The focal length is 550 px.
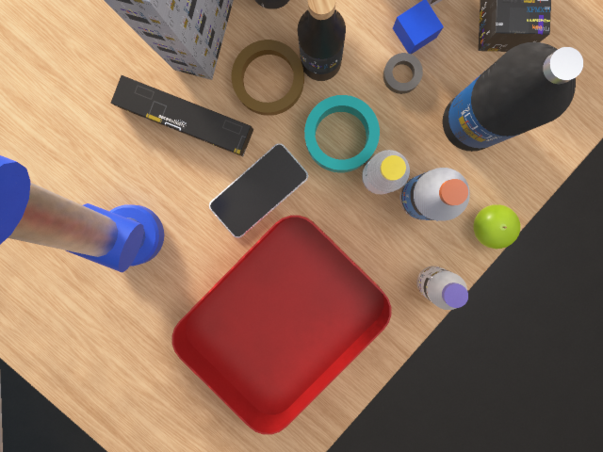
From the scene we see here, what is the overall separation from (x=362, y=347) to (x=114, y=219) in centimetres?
37.1

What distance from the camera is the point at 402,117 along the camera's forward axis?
81.6cm

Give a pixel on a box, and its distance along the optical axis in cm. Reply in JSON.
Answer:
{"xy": [182, 115], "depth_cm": 79.1}

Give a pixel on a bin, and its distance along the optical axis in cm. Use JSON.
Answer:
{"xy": [281, 324], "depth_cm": 82.5}

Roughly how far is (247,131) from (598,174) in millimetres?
1044

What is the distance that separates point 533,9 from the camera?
0.727 meters

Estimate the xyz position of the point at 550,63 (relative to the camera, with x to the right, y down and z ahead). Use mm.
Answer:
(227, -148, 502)

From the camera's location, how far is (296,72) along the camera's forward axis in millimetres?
796

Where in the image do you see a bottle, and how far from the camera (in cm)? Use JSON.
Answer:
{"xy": [513, 96], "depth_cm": 56.0}

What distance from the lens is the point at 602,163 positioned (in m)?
1.409

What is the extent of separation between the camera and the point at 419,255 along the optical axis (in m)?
0.819

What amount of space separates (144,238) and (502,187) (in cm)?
52.9

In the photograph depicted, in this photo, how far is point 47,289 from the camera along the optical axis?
2.753ft

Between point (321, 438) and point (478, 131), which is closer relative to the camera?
point (478, 131)

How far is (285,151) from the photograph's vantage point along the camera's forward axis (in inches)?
32.07

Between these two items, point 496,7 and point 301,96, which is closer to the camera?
point 496,7

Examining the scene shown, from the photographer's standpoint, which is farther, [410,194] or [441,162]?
[441,162]

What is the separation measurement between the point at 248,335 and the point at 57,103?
0.455m

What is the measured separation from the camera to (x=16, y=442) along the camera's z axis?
4.841 ft

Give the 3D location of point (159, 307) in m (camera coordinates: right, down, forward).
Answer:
(-0.215, 0.123, 0.834)

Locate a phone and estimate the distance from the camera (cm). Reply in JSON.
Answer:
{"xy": [258, 190], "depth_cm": 81.7}
